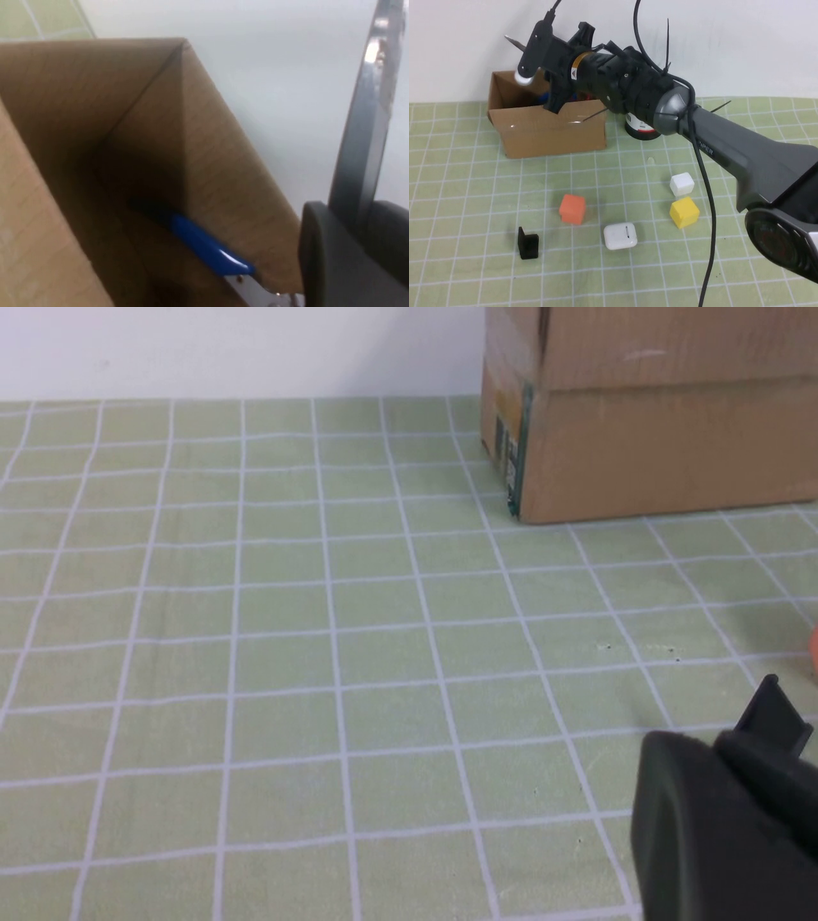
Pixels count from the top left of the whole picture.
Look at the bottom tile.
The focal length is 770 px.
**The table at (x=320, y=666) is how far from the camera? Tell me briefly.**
Maybe 37.2 cm.

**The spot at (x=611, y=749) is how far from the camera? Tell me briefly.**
Maybe 33.6 cm.

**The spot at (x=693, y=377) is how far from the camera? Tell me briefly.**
Maybe 41.3 cm.

